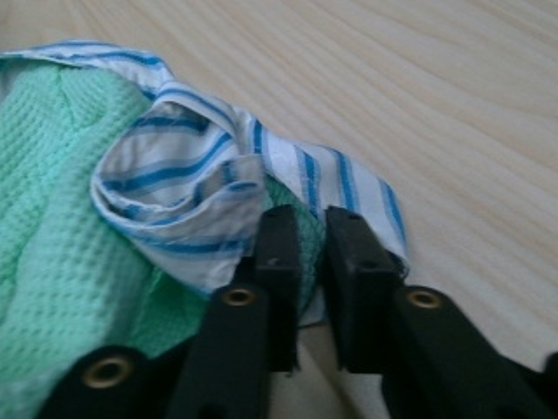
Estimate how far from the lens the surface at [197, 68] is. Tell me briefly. From where the picture was taken, the surface at [197, 68] is about 15.7 cm away.
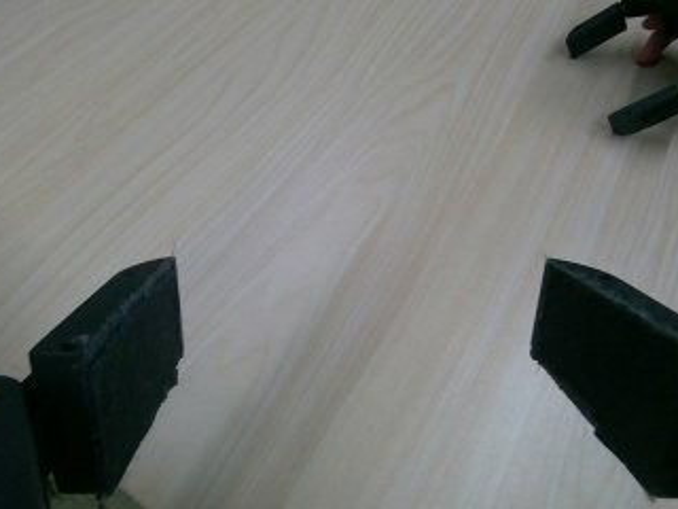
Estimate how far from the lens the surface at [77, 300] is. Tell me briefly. From where the picture was taken, the surface at [77, 300] is about 24.0 cm away.
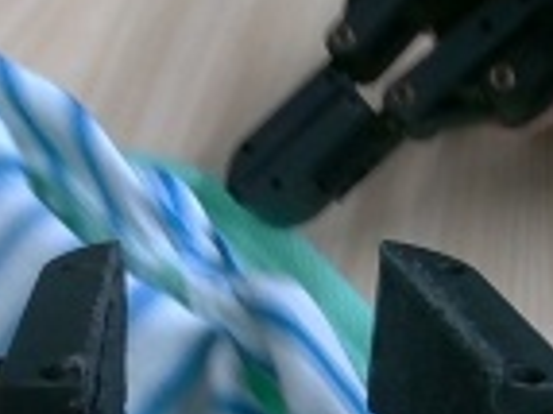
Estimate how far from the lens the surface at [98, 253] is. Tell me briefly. From where the picture was taken, the surface at [98, 253] is about 10.0 cm away.
